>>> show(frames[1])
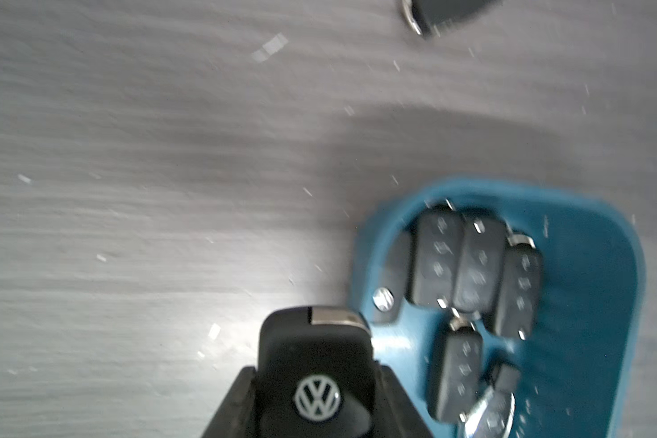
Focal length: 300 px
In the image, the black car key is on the right.
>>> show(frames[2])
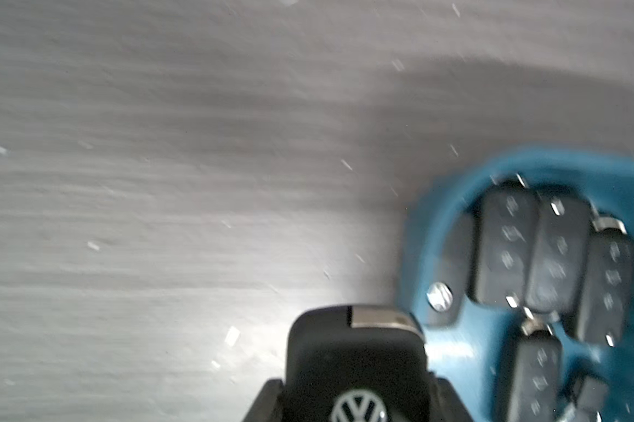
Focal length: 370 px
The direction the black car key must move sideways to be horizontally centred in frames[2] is left.
